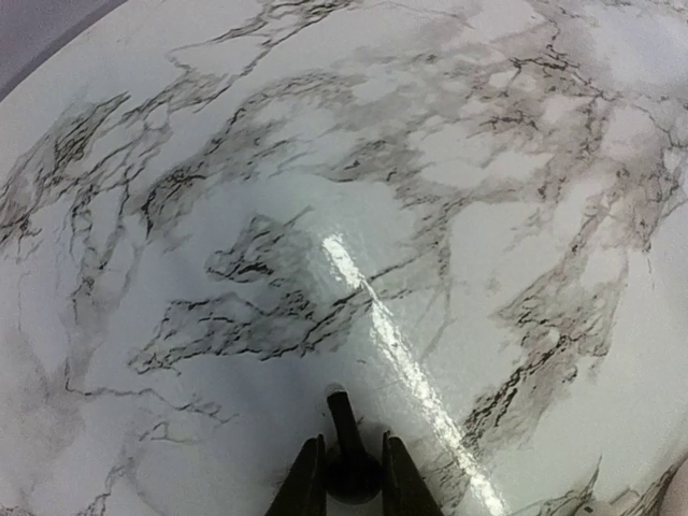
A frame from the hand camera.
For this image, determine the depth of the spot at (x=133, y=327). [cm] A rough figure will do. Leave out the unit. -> 10
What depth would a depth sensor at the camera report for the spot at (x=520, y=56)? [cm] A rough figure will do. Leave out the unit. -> 12
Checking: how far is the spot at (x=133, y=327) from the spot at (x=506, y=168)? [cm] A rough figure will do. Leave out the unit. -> 13
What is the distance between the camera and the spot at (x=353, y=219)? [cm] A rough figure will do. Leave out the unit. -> 11
